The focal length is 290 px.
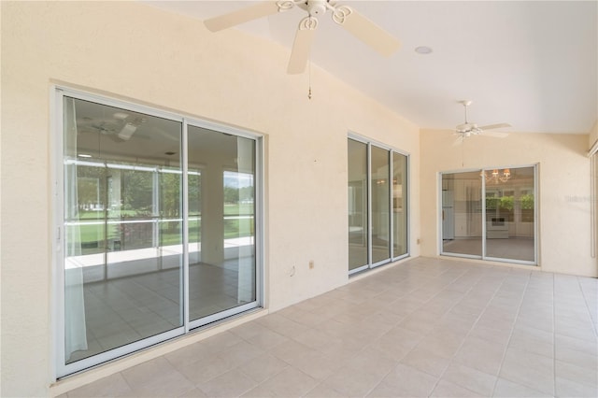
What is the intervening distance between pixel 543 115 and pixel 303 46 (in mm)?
4656

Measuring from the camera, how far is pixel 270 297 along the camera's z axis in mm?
3537

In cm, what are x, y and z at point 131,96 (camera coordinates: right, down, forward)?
(-141, -86, 241)

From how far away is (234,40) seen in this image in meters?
3.18

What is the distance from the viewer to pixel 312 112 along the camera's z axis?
4137 millimetres

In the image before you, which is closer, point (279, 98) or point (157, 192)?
point (157, 192)

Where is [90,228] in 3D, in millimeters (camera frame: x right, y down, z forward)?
(-1788, 252, 2451)

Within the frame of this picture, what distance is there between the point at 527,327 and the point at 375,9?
3644 mm

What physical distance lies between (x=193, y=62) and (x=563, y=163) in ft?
21.9

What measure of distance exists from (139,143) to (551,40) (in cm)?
392

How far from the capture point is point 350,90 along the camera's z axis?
485 centimetres

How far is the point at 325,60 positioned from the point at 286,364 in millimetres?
3656

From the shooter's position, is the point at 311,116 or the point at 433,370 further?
the point at 311,116

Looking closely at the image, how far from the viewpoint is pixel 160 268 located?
298 centimetres

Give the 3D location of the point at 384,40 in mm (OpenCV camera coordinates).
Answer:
(593, -1098, 1984)

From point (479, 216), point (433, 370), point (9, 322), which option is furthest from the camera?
point (479, 216)

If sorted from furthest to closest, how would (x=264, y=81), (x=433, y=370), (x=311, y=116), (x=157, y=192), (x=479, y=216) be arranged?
(x=479, y=216) > (x=311, y=116) > (x=264, y=81) > (x=157, y=192) > (x=433, y=370)

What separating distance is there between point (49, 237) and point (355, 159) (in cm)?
433

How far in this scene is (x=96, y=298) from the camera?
251 centimetres

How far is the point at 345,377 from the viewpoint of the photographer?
2.25 metres

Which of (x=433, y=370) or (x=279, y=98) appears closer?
(x=433, y=370)

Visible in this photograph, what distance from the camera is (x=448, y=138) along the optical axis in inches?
269

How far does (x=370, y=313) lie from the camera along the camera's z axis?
11.6ft
